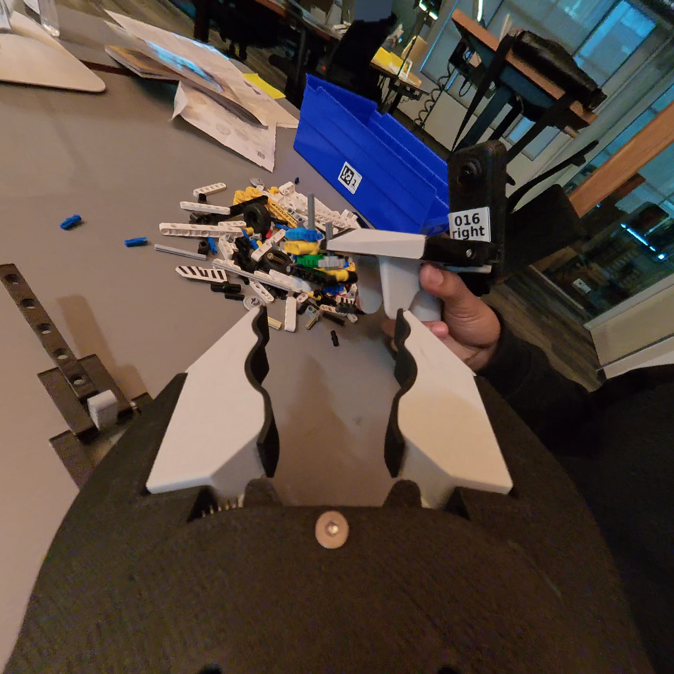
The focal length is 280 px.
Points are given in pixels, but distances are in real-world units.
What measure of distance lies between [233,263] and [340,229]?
17.6 centimetres

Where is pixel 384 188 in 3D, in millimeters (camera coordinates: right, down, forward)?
(72, -224, 427)

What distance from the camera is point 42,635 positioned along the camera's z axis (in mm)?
42

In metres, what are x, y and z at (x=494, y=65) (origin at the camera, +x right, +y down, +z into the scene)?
(0.664, -1.150, 1.196)

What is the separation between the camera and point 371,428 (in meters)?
0.234

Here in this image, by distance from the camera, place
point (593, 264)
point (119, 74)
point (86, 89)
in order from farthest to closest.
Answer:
point (593, 264), point (119, 74), point (86, 89)

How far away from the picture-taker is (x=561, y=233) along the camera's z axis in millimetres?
2157

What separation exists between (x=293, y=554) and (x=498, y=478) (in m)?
0.046

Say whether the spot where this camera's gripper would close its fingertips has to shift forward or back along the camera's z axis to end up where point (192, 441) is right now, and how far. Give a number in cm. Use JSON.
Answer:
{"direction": "back", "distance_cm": 8.3}

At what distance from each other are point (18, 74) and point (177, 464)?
454 millimetres

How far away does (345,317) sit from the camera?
29.9cm

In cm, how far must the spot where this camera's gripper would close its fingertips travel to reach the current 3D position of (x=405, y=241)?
7.0

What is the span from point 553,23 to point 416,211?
23.520 feet

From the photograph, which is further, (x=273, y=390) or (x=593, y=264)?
(x=593, y=264)

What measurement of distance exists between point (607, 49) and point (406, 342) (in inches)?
285.47

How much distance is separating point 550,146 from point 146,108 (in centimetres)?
680.4

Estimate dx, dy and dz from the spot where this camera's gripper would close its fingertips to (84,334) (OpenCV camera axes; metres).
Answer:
(-0.157, 0.013, 0.023)

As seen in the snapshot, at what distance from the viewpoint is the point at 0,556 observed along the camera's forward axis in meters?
0.114

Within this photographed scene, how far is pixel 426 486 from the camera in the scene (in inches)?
2.68

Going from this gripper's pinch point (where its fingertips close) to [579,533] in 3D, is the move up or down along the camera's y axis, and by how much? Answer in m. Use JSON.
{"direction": "down", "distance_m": 0.052}

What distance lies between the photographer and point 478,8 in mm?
3417

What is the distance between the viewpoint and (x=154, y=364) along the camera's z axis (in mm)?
184

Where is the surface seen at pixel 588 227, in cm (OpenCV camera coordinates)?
(349.5, -152.0, 393.0)

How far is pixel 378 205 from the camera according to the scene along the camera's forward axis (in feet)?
1.467

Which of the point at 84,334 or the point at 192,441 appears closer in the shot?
the point at 192,441

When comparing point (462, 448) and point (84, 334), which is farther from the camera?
point (84, 334)

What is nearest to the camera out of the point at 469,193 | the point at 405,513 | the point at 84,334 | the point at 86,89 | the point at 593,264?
the point at 405,513
